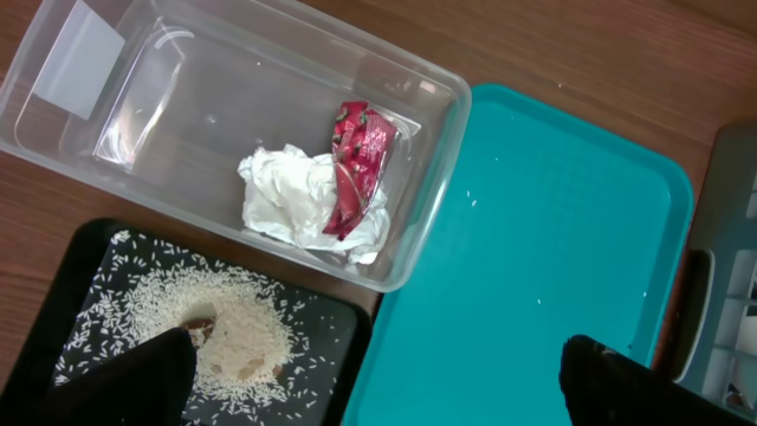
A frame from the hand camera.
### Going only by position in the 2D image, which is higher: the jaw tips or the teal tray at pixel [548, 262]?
The teal tray at pixel [548, 262].

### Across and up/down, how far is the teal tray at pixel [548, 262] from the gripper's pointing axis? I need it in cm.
18.4 cm to the right, 15.9 cm down.

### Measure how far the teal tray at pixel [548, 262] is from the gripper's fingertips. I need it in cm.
About 37.3 cm.

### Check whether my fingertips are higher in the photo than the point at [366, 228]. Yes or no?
No.

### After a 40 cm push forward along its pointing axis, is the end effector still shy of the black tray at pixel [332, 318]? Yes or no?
No.

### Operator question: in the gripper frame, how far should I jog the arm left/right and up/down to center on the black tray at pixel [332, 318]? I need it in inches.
1.8 in to the left, 7.5 in down.

